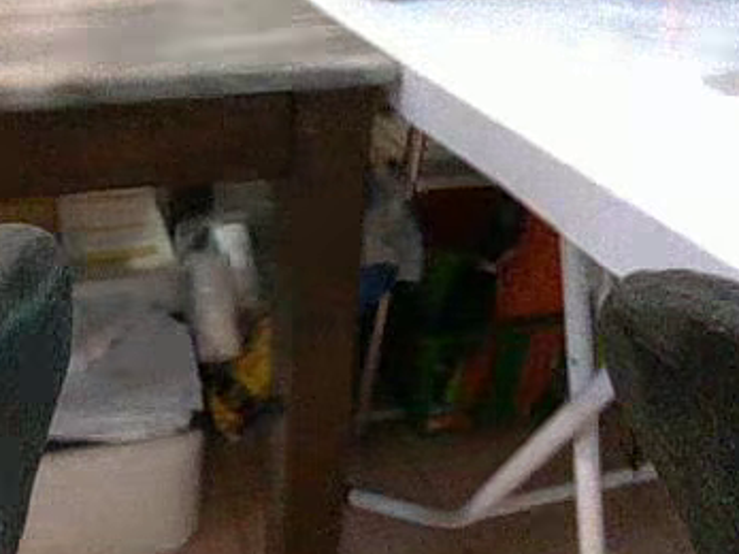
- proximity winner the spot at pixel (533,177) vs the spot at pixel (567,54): the spot at pixel (533,177)
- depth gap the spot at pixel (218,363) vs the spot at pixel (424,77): 58 cm
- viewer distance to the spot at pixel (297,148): 64 cm
